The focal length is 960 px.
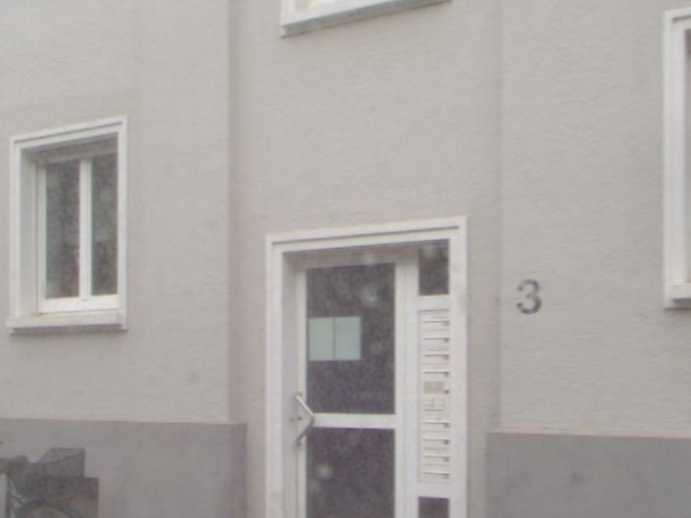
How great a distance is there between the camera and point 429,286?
6.58 meters

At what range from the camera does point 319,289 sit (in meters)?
7.07

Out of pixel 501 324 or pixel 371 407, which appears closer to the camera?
pixel 501 324

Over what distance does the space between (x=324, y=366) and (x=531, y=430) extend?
174cm

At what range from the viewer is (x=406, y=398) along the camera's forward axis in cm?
661

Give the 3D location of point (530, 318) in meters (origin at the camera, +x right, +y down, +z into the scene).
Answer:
(1.13, 0.36, 5.94)

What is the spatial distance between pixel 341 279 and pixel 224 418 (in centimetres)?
130

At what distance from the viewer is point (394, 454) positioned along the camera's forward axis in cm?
660

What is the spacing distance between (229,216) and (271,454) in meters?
1.71

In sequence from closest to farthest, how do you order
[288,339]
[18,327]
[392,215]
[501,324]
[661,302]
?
1. [661,302]
2. [501,324]
3. [392,215]
4. [288,339]
5. [18,327]

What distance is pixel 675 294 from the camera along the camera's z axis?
5.50 metres

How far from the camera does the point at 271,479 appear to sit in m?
6.80

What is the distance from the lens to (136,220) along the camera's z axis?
24.6 ft

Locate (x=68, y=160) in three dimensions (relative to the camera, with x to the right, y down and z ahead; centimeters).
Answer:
(-235, -80, 817)

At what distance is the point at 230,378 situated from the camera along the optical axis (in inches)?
275

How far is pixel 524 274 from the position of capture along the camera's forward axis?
19.5ft

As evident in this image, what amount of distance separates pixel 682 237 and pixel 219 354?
3.27 m

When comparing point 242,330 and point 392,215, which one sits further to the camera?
point 242,330

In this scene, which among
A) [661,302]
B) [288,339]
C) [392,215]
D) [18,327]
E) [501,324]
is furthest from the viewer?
[18,327]

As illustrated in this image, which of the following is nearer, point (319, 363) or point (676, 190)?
point (676, 190)

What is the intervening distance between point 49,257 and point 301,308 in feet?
8.27

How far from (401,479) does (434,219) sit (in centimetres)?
171

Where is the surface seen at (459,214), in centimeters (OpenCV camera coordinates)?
(73, -26, 635)
